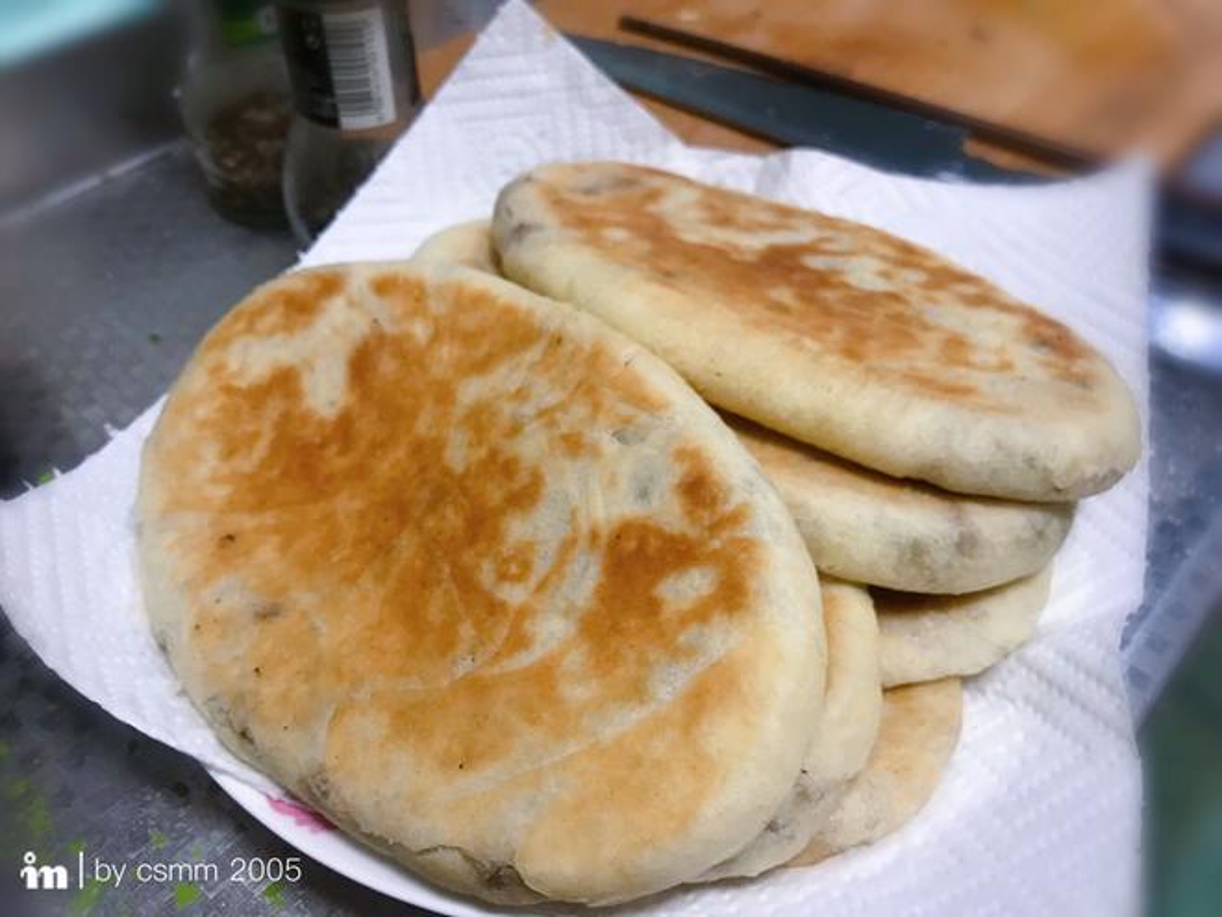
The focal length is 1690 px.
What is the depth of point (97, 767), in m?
0.364
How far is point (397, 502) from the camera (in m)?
0.342
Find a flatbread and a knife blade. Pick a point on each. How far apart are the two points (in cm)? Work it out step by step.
Flatbread: pixel (478, 582), depth ≈ 32.7 cm
Knife blade: pixel (793, 113), depth ≈ 49.7 cm
Offset across the image ≈ 14.8 cm
Depth offset = 49.7 - 32.7 = 17.0 cm
Distance = √(offset across the image² + depth offset²) = √(14.8² + 17.0²) = 22.5 cm
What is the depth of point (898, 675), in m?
0.341
